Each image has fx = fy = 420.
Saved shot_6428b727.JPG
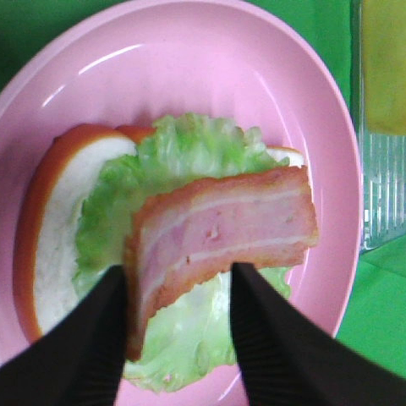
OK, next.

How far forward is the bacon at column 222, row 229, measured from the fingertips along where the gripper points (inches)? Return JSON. {"estimate_in": 2.1}
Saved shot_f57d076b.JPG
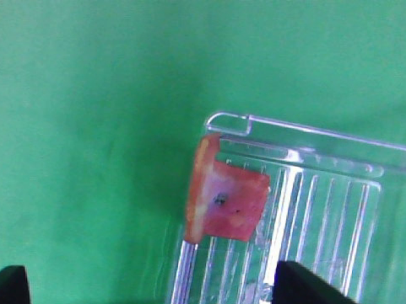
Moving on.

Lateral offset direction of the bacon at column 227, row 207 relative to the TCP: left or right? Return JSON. {"estimate": "right"}
